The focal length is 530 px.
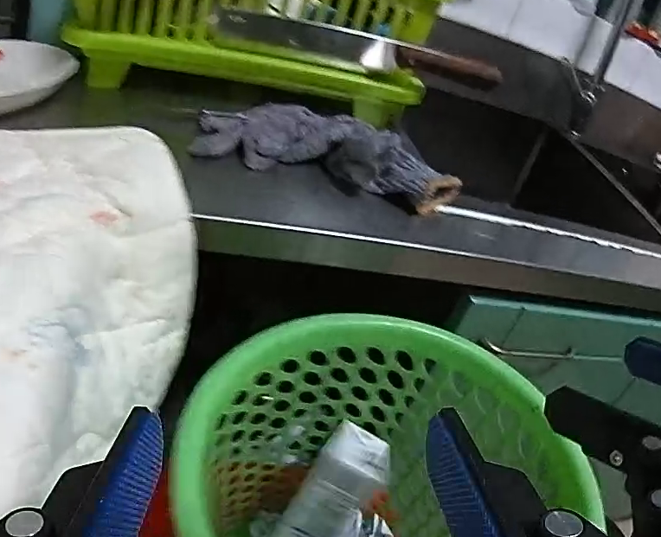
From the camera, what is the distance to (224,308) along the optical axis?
0.425 metres

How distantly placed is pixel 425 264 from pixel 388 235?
40 millimetres

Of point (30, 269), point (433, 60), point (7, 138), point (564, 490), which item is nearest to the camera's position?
point (30, 269)

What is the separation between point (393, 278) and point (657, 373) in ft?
0.884

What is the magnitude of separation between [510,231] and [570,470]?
0.243 m

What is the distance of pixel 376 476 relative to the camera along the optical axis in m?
0.363

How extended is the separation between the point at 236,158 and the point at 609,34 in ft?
2.502

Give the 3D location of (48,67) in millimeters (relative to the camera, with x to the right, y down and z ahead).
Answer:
(-290, -212, 472)

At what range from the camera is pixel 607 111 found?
3.046 ft

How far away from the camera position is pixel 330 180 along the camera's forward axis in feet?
1.529

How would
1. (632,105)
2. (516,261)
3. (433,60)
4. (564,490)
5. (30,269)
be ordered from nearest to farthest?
(30,269) → (564,490) → (516,261) → (433,60) → (632,105)

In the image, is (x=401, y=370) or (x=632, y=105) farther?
(x=632, y=105)

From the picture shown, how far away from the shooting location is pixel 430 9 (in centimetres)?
51.6

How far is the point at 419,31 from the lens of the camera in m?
0.533

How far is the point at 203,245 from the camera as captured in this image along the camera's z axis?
0.385m

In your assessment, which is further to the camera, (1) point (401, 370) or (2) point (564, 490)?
(1) point (401, 370)

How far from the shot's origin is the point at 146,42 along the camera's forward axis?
1.539ft

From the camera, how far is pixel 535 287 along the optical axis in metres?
0.478

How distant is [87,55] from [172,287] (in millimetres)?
301

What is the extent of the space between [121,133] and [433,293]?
0.977 ft

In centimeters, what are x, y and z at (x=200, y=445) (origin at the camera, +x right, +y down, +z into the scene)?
(-6.7, 9.3, 26.2)

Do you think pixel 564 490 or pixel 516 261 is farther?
pixel 516 261

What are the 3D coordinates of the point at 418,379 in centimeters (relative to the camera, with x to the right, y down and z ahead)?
(6.9, 8.6, 40.8)
